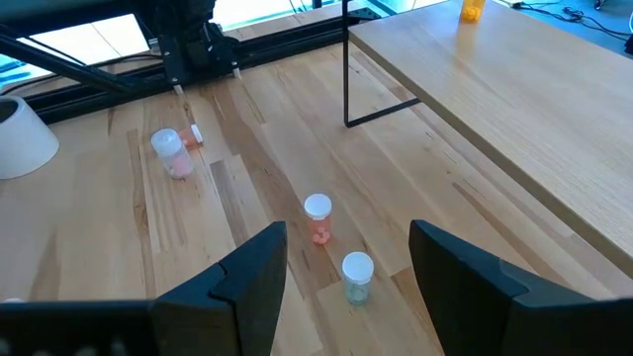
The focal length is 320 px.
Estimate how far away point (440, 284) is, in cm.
8.4
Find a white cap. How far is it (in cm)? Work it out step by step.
Pixel: (317, 206)
Edges: (309, 216), (327, 197)
Apparent span = sqrt((327 - 309)^2 + (216 - 197)^2) = 26 px
Real span ≈ 2.7 cm
Distance from the camera = focal length * real span / apparent span = 320 * 2.7 / 26 = 33.2 cm
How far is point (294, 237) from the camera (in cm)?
36.1
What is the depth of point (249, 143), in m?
0.468
